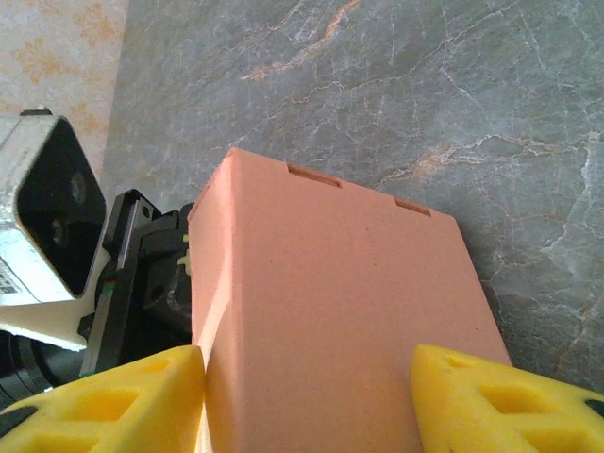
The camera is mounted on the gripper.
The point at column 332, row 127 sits 8.6 in from the camera.
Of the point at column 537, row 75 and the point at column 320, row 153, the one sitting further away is the point at column 320, row 153.
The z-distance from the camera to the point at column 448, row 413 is 2.8 in.
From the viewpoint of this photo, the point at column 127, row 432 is 2.2 in away.
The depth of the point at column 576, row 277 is 5.1 in.
